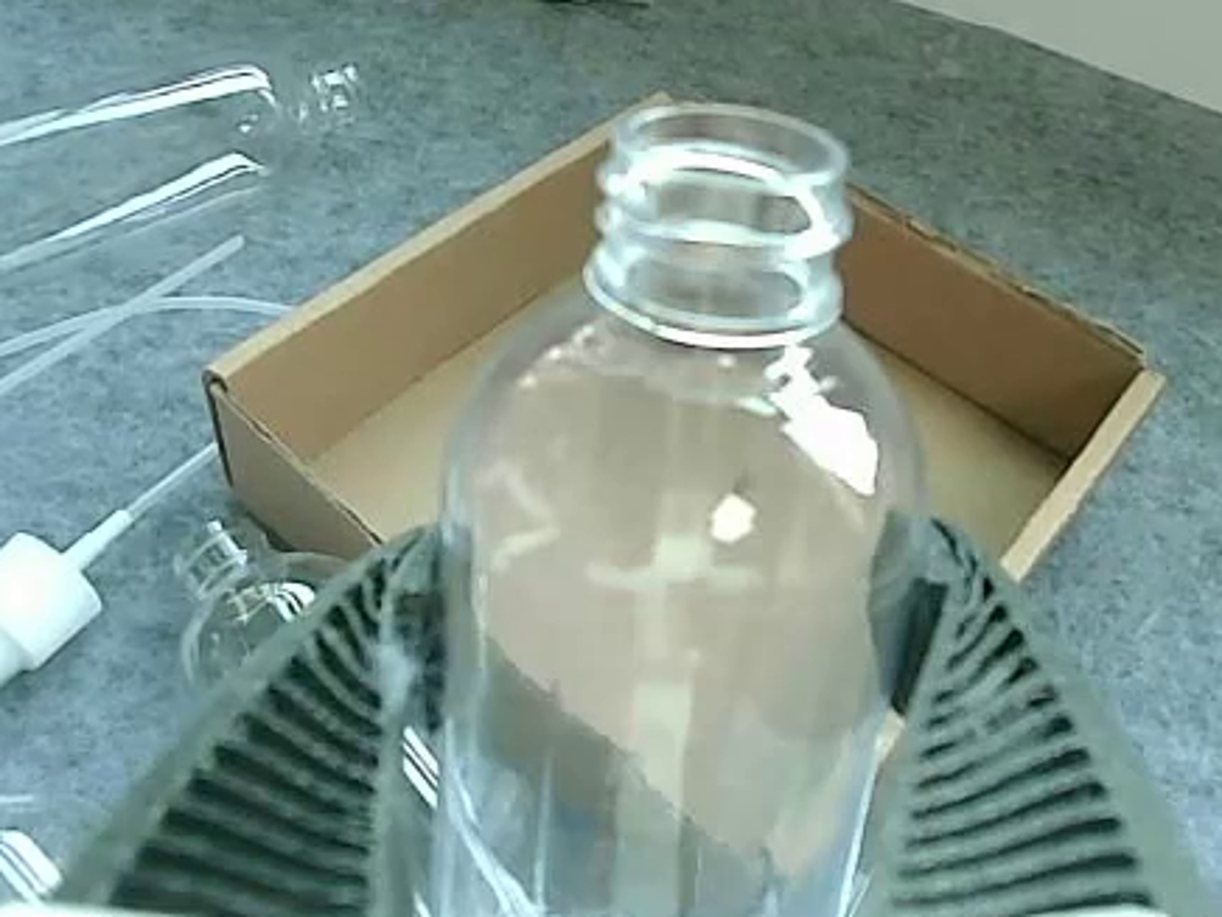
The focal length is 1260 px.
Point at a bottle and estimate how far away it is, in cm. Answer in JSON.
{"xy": [682, 483], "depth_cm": 10.5}
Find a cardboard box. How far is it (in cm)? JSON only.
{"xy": [340, 399], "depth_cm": 29.2}
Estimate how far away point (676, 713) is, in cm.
10.8
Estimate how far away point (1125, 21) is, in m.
0.454
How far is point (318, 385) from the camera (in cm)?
28.4
